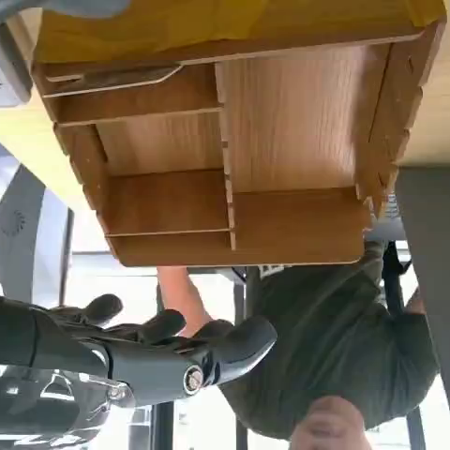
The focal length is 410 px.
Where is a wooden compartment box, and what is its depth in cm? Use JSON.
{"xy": [182, 178], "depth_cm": 31.7}
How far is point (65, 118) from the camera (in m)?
0.24
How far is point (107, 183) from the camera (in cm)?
31.9
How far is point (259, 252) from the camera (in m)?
0.31
